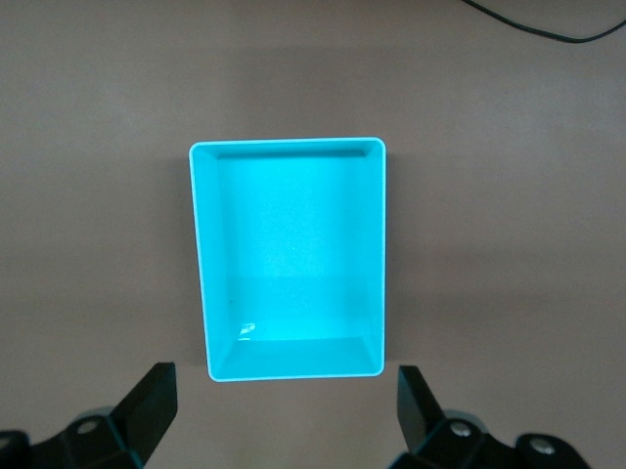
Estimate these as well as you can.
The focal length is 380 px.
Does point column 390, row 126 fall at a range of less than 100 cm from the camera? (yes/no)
yes
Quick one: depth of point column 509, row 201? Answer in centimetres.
approximately 58.1 cm
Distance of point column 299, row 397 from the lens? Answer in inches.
approximately 24.9 in
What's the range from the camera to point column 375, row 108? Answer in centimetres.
approximately 55.4 cm
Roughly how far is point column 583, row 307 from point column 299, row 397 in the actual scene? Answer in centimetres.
approximately 49.0 cm
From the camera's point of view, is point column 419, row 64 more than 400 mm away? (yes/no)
yes
